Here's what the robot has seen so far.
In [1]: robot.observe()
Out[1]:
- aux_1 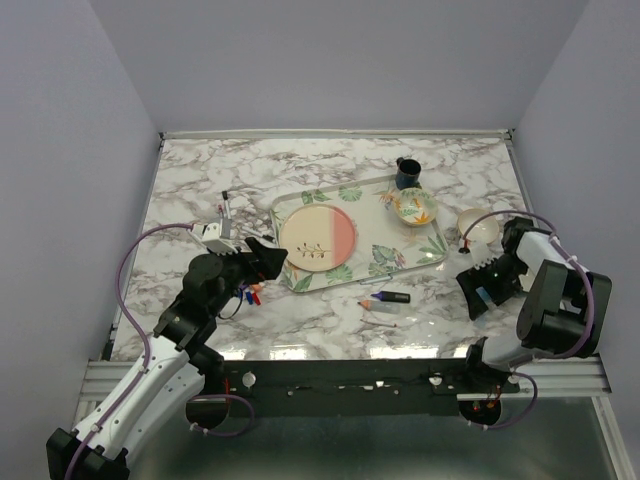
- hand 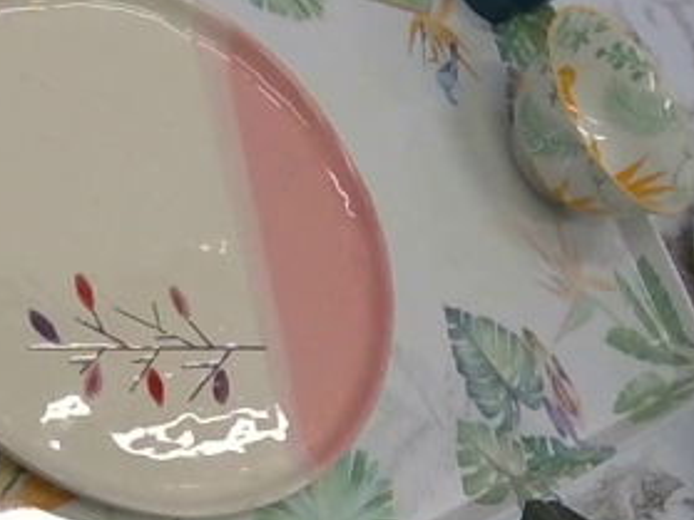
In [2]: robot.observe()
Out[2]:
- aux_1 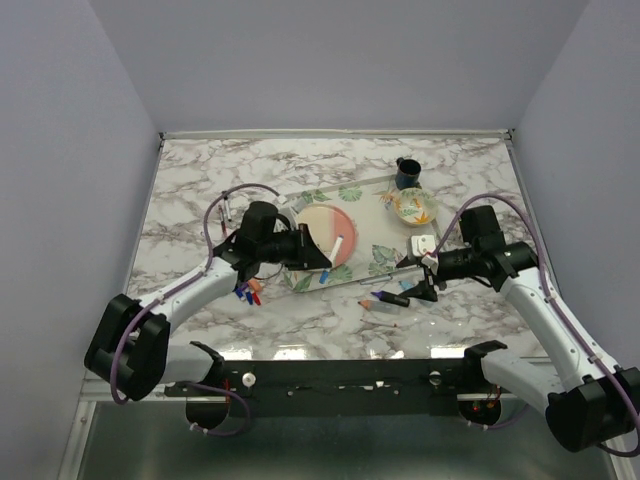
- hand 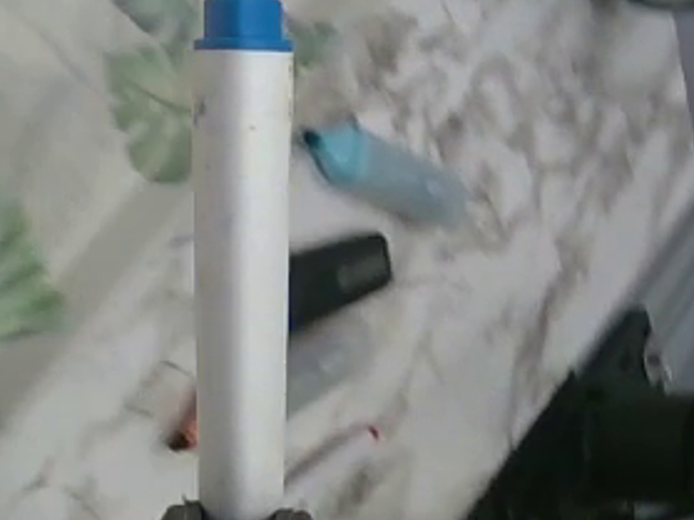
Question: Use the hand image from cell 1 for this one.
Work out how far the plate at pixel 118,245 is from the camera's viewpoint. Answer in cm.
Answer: about 34.3 centimeters

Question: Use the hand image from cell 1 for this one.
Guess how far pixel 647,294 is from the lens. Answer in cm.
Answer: about 57.9 centimeters

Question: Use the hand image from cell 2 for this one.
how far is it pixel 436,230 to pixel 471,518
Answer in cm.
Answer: about 13.6 centimeters

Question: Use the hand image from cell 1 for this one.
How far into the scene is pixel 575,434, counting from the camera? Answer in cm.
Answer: about 48.2 centimeters

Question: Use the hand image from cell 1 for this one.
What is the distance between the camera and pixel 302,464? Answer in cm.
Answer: about 35.1 centimeters

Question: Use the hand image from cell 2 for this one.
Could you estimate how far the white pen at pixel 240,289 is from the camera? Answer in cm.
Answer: about 12.7 centimeters

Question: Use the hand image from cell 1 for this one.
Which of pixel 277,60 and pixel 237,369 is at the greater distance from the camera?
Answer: pixel 277,60

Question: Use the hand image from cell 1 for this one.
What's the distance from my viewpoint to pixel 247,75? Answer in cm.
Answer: about 41.4 centimeters

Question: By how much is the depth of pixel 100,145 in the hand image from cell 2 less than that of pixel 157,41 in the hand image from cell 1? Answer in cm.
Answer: 10.8 centimeters

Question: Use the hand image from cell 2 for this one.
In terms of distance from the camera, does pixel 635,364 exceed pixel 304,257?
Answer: yes

